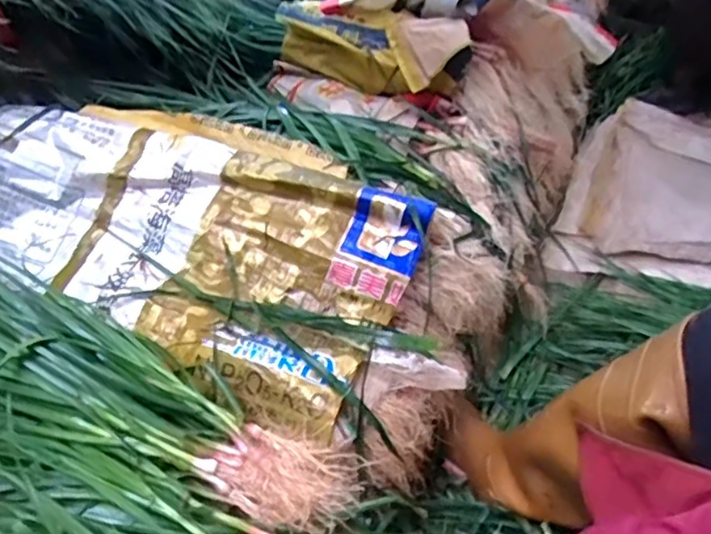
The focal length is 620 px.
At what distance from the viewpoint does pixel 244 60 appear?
115.1cm

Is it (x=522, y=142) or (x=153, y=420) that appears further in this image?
(x=522, y=142)

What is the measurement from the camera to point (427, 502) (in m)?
0.747

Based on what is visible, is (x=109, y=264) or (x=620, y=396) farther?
(x=109, y=264)

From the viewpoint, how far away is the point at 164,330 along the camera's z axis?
71.5cm

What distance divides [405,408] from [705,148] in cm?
111.5

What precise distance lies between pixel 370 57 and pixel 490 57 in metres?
0.222

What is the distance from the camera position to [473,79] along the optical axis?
100.5 centimetres

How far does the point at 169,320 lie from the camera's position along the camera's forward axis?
2.357 ft

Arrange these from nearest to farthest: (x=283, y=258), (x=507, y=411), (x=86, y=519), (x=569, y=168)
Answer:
(x=86, y=519) → (x=283, y=258) → (x=507, y=411) → (x=569, y=168)

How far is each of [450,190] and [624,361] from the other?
0.428 m

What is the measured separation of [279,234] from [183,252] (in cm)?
12.6

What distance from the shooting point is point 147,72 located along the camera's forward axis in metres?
0.992

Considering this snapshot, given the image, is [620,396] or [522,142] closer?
[620,396]

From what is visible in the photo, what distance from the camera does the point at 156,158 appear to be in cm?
81.5

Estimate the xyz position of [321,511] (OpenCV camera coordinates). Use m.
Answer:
(-0.034, 0.244, 0.619)

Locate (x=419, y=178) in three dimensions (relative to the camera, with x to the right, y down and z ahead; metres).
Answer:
(0.097, -0.134, 0.937)

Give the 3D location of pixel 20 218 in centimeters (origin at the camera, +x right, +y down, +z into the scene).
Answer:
(-43.9, -6.4, 81.8)

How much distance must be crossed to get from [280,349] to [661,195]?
3.200ft

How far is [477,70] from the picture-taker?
103.0 centimetres

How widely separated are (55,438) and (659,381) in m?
0.578

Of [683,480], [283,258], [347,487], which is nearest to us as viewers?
[683,480]

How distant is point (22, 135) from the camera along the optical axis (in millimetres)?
809
